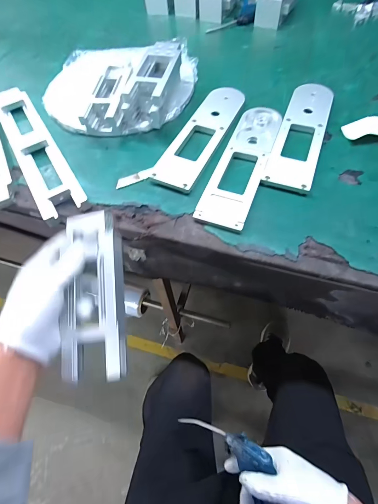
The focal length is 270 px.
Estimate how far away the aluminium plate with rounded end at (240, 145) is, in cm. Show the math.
Opposite edges: (262, 107), (217, 226)
Physical size ≈ 22.7 cm
Size in the image = √((262 - 217)² + (226 - 107)²) = 127 px
Depth = focal length · physical size / size in the image = 270 · 22.7 / 127 = 48.3 cm
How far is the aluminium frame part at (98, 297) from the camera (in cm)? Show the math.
Opposite edges: (108, 212), (108, 381)
Physical size ≈ 19.9 cm
Size in the image = 381 - 212 = 169 px
Depth = focal length · physical size / size in the image = 270 · 19.9 / 169 = 31.8 cm
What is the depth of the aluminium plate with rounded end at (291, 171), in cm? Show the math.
Opposite edges: (311, 84), (285, 189)
Physical size ≈ 20.5 cm
Size in the image = √((311 - 285)² + (189 - 84)²) = 108 px
Depth = focal length · physical size / size in the image = 270 · 20.5 / 108 = 51.2 cm
